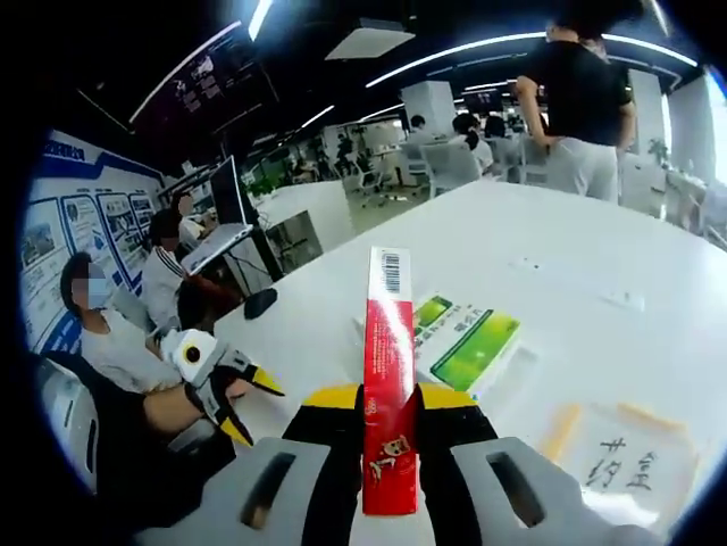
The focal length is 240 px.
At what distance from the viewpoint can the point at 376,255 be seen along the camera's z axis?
141mm

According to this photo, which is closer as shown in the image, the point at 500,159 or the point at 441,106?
the point at 500,159

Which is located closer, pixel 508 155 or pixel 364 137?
pixel 508 155

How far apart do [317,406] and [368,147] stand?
5.18 metres

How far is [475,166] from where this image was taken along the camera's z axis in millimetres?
1564

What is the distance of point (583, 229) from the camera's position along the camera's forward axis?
483 millimetres

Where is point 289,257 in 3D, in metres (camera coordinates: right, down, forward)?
(-1.005, -0.193, 2.264)

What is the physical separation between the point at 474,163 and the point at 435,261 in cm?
141.6

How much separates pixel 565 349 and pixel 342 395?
0.31m

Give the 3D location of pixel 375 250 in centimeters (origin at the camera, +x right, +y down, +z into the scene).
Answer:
(-0.8, -1.6, 14.3)

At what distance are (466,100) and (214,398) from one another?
402.7 centimetres

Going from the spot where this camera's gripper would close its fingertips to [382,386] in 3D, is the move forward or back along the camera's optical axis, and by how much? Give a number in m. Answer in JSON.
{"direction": "back", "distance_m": 0.027}

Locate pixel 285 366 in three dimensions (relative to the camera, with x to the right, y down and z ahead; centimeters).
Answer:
(-17.1, 14.9, 35.2)

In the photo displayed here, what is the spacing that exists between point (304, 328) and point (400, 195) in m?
3.62

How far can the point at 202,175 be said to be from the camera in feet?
9.94

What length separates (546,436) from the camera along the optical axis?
0.17 metres

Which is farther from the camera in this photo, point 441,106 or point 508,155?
point 441,106

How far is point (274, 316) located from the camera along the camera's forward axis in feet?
1.57

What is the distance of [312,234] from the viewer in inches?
81.13

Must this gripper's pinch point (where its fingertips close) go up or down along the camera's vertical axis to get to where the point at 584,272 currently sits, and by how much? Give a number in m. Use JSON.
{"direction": "up", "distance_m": 0.064}

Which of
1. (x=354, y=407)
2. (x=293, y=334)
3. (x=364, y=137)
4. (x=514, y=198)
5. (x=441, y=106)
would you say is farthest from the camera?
(x=364, y=137)

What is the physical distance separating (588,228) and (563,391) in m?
0.51

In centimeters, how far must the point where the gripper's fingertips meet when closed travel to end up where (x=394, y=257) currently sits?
6.8

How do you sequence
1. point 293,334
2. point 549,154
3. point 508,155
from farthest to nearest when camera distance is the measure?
point 508,155
point 549,154
point 293,334

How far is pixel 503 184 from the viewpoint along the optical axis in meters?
0.90

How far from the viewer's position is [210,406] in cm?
21.4

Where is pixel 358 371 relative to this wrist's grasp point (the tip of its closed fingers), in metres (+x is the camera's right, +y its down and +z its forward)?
(-0.055, 0.079, 0.193)
